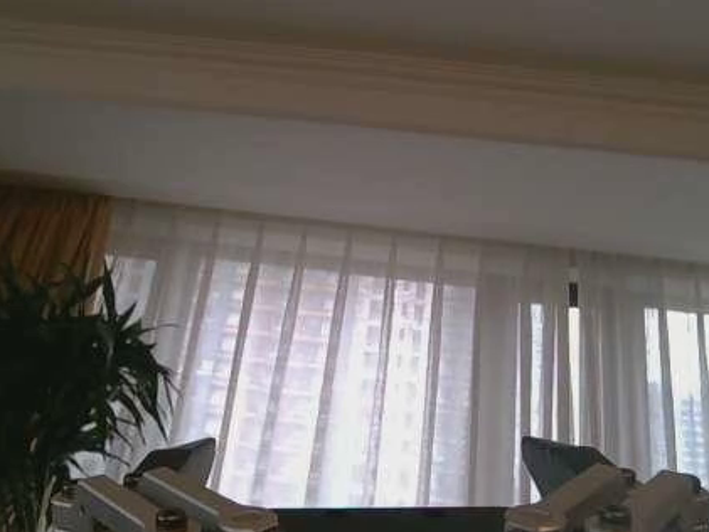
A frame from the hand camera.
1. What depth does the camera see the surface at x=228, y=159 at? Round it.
224 centimeters.
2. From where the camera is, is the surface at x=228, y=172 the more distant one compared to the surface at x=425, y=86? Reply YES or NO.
YES.
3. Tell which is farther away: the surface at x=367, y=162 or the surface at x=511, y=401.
The surface at x=511, y=401.
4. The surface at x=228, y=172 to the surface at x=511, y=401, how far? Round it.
135 centimeters.
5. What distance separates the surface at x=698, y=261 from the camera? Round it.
260 centimeters.
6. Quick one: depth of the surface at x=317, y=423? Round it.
246 centimeters.
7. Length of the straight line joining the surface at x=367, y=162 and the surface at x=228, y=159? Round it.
47 centimeters.
